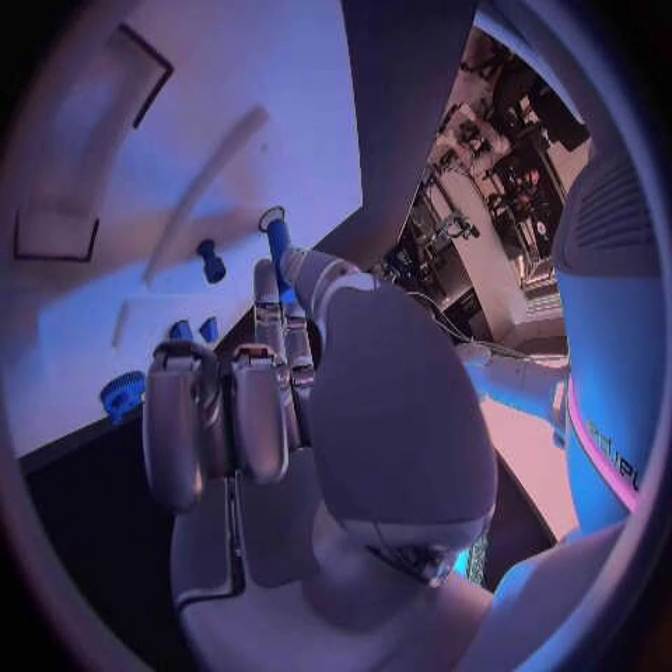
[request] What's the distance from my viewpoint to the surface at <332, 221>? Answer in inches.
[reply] 8.2 inches.
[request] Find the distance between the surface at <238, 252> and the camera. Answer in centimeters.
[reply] 13.6 centimeters.
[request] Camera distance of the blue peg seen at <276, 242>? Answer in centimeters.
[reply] 12.3 centimeters.
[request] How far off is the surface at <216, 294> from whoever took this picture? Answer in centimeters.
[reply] 15.8 centimeters.
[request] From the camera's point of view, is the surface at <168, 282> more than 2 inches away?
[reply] Yes.
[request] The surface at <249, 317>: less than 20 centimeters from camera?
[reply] No.
